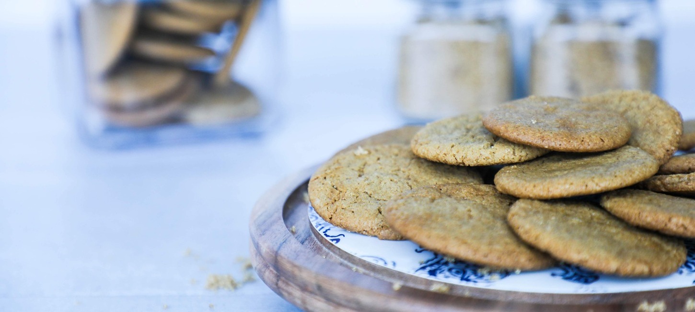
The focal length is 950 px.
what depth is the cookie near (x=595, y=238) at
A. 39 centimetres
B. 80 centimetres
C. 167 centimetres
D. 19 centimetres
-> A
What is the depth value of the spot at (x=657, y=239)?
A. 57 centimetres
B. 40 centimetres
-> B
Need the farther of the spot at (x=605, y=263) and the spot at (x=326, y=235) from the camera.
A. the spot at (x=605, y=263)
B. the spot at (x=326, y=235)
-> B
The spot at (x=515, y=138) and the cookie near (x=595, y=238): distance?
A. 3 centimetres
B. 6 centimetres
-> B
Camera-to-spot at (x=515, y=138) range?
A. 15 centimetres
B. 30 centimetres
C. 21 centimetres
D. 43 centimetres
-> D
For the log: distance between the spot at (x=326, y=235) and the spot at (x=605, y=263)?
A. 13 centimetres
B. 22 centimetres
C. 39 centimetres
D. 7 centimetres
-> A
